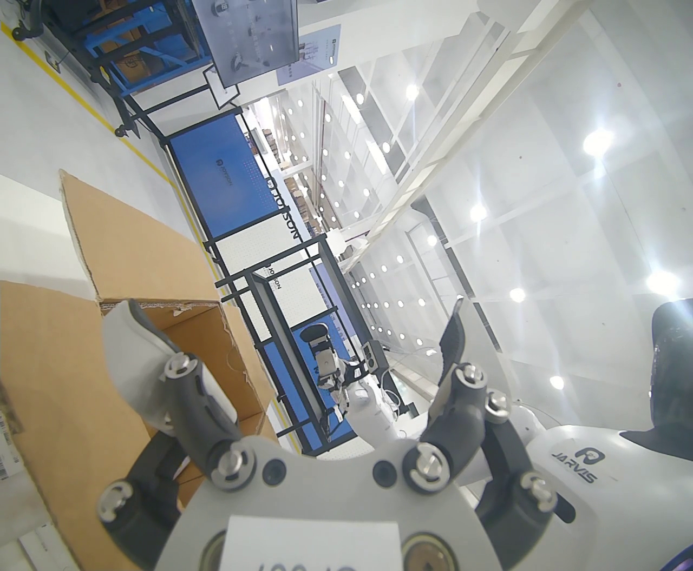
Estimate how far from the lens the spot at (212,404) is.
0.08 meters
Estimate the camera's range to the spot at (357,74).
4.47 meters
From where this photo was taken, how far away is the spot at (540,214)?
3.91 meters
How far away from the viewer does the spot at (430,323) sit?
6.51 meters
